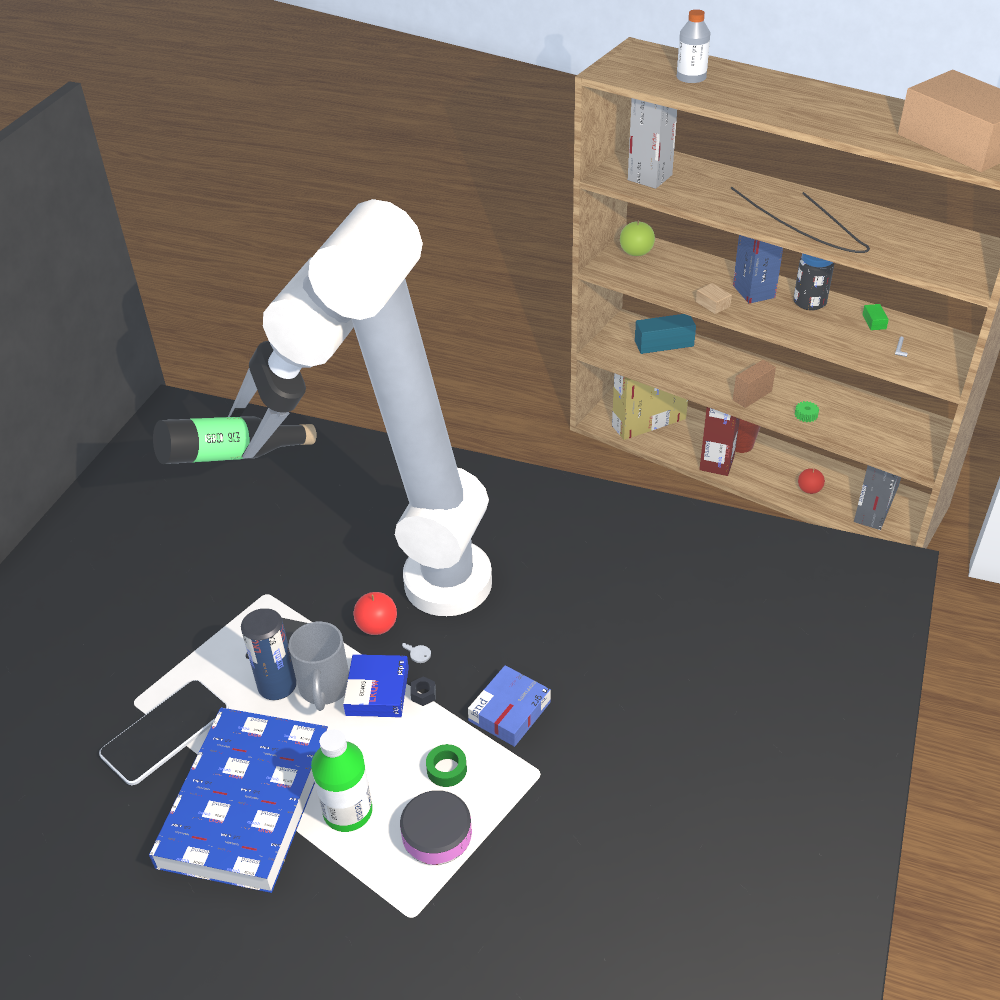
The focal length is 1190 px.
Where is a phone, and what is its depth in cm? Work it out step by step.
Position in the image: (162, 732)
Endpoints: (113, 770), (214, 694)
Size in pixels = sqrt((214 - 113)^2 + (770 - 694)^2) = 126 px
Physical size: about 15.9 cm
Depth = focal length * physical size / size in pixels = 1190 * 15.9 / 126 = 150.2 cm
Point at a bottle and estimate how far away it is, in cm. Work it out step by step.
Position in the image: (341, 782)
Endpoints: (315, 785), (366, 775)
Size in pixels = sqrt((366 - 315)^2 + (785 - 775)^2) = 52 px
Physical size: about 6.0 cm
Depth = focal length * physical size / size in pixels = 1190 * 6.0 / 52 = 137.3 cm
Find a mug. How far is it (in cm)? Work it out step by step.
Position in the image: (322, 674)
Endpoints: (311, 622), (329, 703)
Size in pixels = sqrt((329 - 311)^2 + (703 - 622)^2) = 83 px
Physical size: about 11.0 cm
Depth = focal length * physical size / size in pixels = 1190 * 11.0 / 83 = 157.7 cm
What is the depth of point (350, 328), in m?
1.486
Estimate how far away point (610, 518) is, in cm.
183.1
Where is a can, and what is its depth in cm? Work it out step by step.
Position in the image: (269, 653)
Endpoints: (249, 659), (288, 649)
Size in pixels = sqrt((288 - 249)^2 + (659 - 649)^2) = 40 px
Physical size: about 5.1 cm
Depth = focal length * physical size / size in pixels = 1190 * 5.1 / 40 = 151.7 cm
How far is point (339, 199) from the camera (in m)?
3.879
